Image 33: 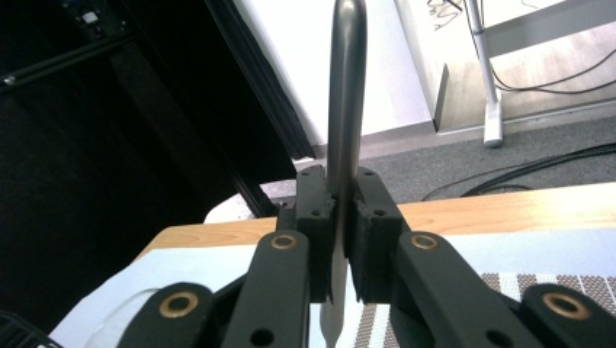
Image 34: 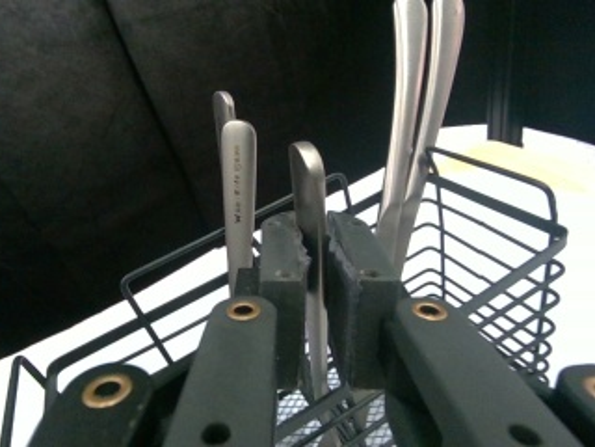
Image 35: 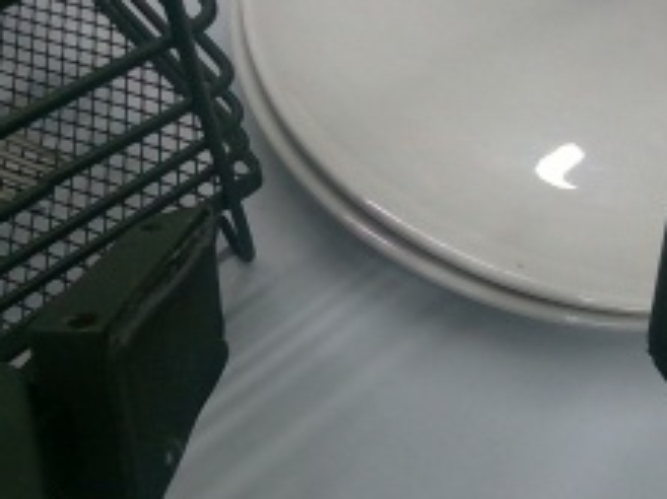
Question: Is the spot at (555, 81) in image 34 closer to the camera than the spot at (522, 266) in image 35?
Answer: no

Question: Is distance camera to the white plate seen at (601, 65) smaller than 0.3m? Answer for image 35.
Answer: yes

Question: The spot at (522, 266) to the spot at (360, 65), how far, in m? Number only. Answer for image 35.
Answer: 0.083

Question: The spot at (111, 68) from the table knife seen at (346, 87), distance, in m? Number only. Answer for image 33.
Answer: 1.481

